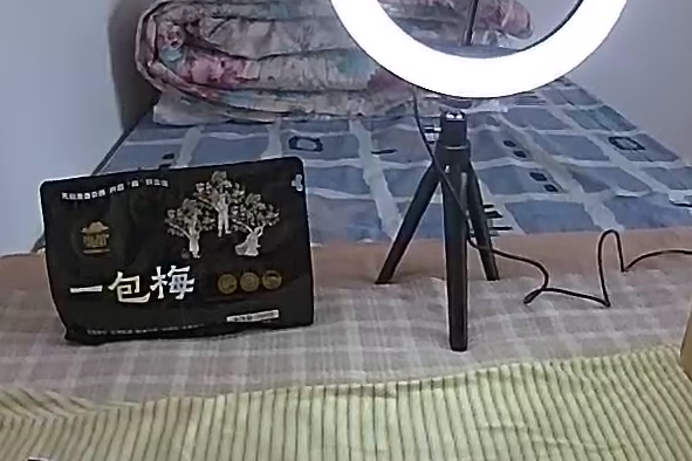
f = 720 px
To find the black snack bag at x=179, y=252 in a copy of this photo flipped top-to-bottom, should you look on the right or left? left
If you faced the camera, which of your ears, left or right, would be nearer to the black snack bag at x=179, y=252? right
